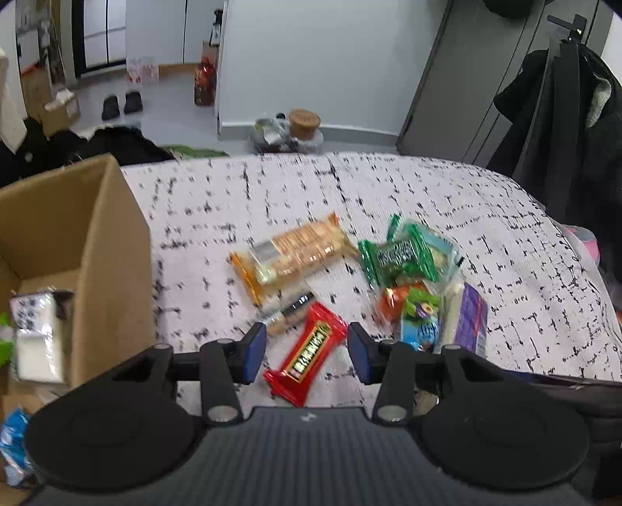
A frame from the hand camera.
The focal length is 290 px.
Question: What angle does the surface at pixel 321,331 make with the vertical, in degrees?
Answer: ~84 degrees

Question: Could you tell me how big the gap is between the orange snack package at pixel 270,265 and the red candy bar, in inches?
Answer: ~0.9 in

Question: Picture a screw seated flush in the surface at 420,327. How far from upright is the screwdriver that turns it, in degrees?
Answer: ~35 degrees

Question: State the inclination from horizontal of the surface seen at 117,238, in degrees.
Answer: ~84 degrees

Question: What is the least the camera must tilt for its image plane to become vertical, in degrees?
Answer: ~51 degrees

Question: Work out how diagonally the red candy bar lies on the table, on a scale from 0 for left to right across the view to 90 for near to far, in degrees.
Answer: ~59 degrees

